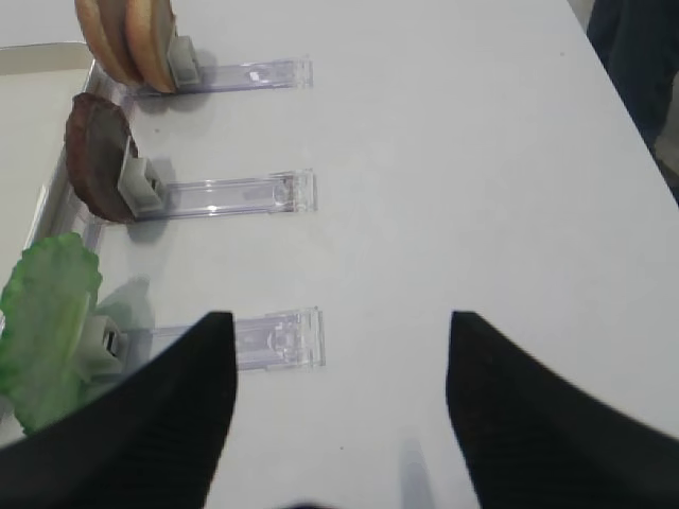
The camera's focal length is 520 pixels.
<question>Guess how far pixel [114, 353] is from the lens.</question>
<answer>About 0.321 m</answer>
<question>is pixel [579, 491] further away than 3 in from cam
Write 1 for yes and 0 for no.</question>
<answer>0</answer>
